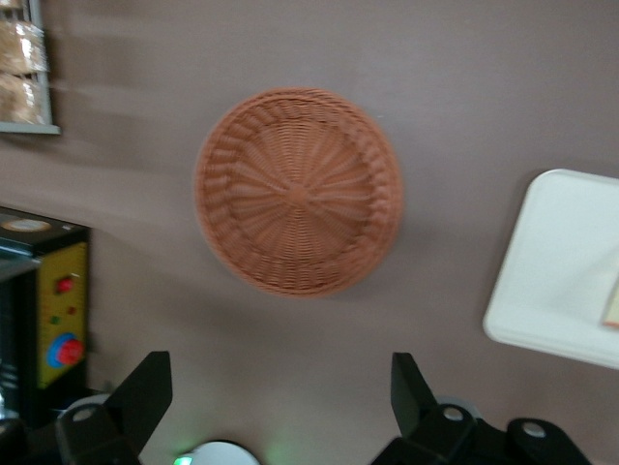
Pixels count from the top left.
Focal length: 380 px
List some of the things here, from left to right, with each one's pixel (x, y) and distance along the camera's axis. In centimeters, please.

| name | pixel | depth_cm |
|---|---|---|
| clear plastic food bag | [19, 98] | 55.4 |
| clear plastic food bag | [21, 46] | 53.7 |
| black and yellow machine | [44, 262] | 55.5 |
| brown wicker basket | [298, 191] | 56.2 |
| white plastic tray | [557, 279] | 54.5 |

